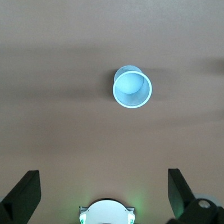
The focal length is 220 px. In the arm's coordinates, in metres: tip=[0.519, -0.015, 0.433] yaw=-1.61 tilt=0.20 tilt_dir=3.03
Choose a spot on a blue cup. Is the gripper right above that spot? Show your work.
Blue cup: at (132, 86)
Going straight down, the gripper lands at: (114, 65)
Error right in the picture ~ 0.045 m
Error up in the picture ~ -0.058 m
Picture right, in the arm's axes = (cos(yaw), sin(yaw)) = (cos(-1.61), sin(-1.61)) = (-0.039, -0.999)
Picture up, in the arm's axes = (-sin(yaw), cos(yaw)) = (0.999, -0.039)
Move = error right * picture right + error up * picture up = 0.045 * (-0.039, -0.999) + (-0.058) * (0.999, -0.039) = (-0.060, -0.043) m
Target = tip + move = (0.519, -0.015) + (-0.060, -0.043) = (0.459, -0.058) m
Distance to move = sqrt((-0.060)**2 + (-0.043)**2) = 0.074 m
Lined up (within 0.02 m)? 0.074 >= 0.02, so no
